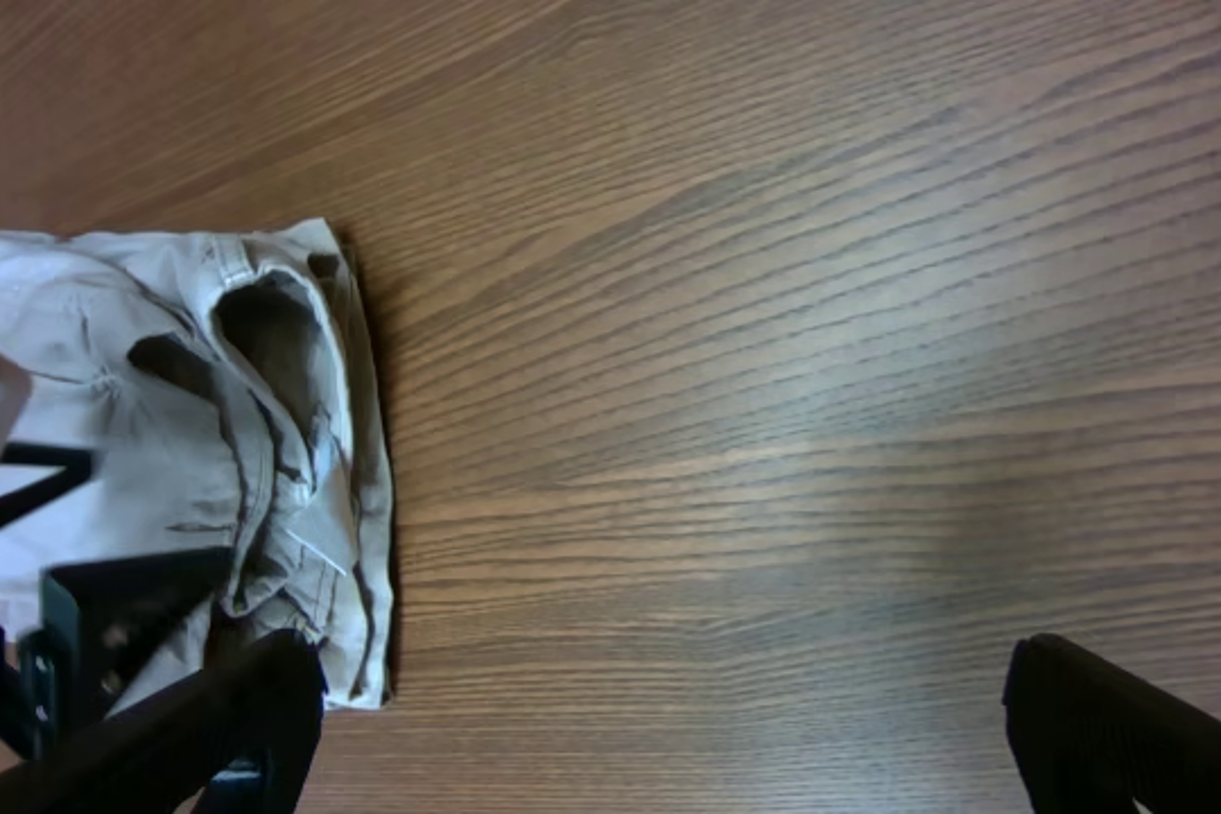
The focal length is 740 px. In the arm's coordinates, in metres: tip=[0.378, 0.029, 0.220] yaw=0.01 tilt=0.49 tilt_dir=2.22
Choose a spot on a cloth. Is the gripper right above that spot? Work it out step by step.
Cloth: pixel (184, 338)
Where the gripper would land: (827, 465)
Gap right in the picture ≈ -0.277 m
Gap up in the picture ≈ 0.052 m
Picture right, in the arm's axes = (cos(yaw), sin(yaw)) = (cos(0.01), sin(0.01)) = (1.000, 0.010)
Picture up, in the arm's axes = (-sin(yaw), cos(yaw)) = (-0.010, 1.000)
Move = gap right × picture right + gap up × picture up = -0.277 × (1.000, 0.010) + 0.052 × (-0.010, 1.000) = (-0.278, 0.049) m
Goal = tip + move = (0.378, 0.029) + (-0.278, 0.049) = (0.100, 0.078) m
Length of the move = √((-0.278)² + 0.049²) = 0.282 m
Lined up (within 0.02 m)? 0.282 ≥ 0.02, so no
